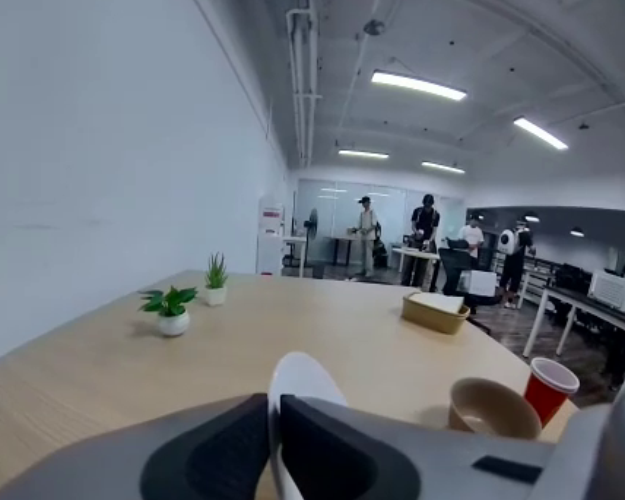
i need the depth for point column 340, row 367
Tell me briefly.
Somewhere near 32 centimeters.

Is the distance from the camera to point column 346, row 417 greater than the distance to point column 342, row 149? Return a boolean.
false

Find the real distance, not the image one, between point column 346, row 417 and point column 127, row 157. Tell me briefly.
It comes to 82 centimeters.

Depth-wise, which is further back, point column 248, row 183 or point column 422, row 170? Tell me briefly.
Point column 422, row 170 is further away.

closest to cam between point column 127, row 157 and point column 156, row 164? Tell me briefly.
Looks like point column 127, row 157.

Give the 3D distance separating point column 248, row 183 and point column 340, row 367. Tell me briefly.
I get 206 centimeters.

